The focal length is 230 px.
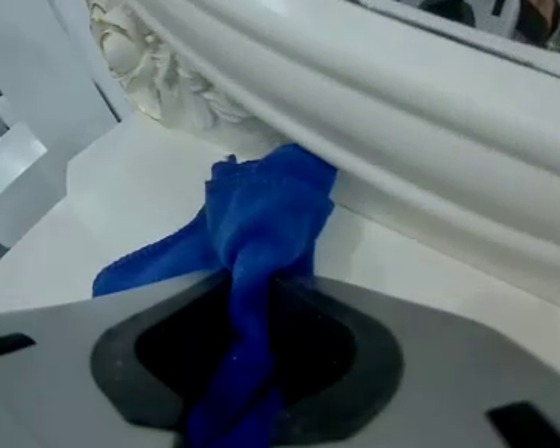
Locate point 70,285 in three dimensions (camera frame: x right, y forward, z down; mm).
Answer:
(-271, 245, 99)

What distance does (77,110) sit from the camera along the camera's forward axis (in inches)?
19.44

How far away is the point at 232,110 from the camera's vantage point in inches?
5.19

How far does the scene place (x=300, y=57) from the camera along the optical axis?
0.200 ft

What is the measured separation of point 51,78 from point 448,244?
34.00 inches

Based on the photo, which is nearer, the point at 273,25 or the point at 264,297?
the point at 273,25

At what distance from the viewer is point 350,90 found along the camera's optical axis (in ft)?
0.203

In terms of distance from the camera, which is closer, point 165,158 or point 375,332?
point 375,332

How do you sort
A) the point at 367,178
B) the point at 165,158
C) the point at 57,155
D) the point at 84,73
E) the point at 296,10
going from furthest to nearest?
the point at 57,155, the point at 84,73, the point at 165,158, the point at 367,178, the point at 296,10

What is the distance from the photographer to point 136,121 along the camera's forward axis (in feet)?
0.817

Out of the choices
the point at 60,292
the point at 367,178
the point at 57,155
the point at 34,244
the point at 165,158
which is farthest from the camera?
the point at 57,155

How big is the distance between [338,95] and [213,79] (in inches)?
2.46

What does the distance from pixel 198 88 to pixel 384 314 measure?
16.0 cm

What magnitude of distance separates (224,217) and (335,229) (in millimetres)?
69

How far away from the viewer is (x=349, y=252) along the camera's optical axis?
134 millimetres

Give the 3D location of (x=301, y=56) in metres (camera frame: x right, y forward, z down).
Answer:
(0.008, 0.060, -0.051)

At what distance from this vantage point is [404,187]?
0.272 feet

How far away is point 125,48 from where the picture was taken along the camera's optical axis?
0.401ft

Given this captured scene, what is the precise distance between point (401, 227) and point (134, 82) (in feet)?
0.783

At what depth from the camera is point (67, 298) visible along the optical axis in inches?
9.25

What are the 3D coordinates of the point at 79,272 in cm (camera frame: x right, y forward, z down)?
(-26.2, 25.4, 8.1)

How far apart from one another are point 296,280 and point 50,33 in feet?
2.698

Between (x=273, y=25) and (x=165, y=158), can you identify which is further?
(x=165, y=158)
